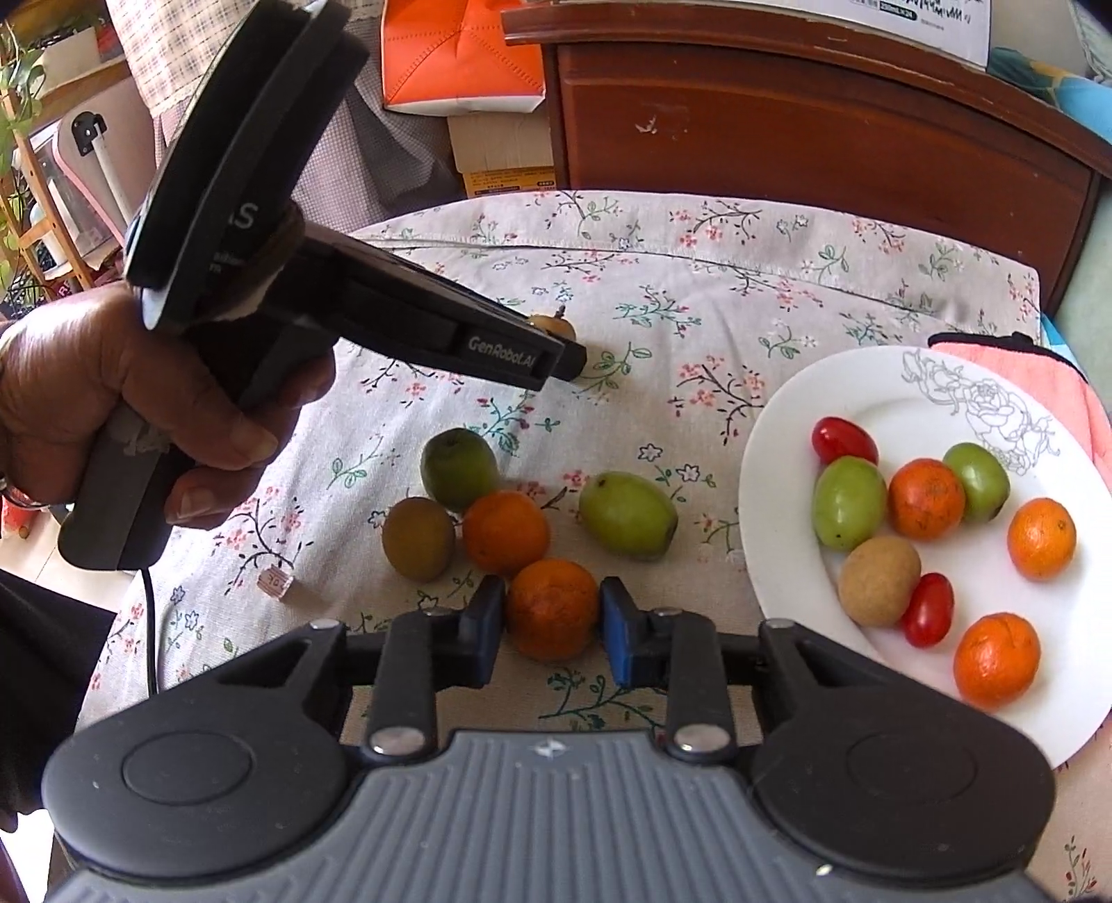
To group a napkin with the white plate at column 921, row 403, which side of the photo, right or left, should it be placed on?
Right

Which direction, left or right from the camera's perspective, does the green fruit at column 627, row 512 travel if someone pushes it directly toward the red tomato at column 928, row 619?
Right

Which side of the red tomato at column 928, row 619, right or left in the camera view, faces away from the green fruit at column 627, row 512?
Right

